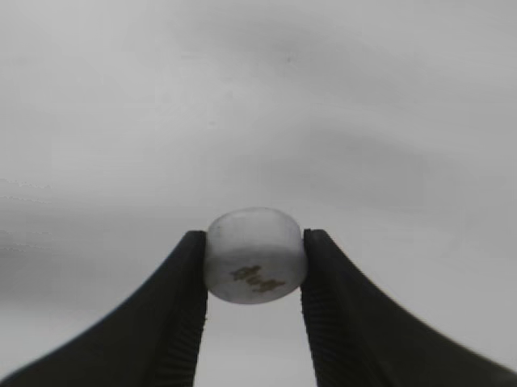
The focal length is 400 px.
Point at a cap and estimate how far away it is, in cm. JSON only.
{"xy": [256, 254], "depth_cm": 9.9}
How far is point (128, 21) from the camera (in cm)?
25.6
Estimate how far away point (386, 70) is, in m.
0.292
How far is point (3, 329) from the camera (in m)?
0.319
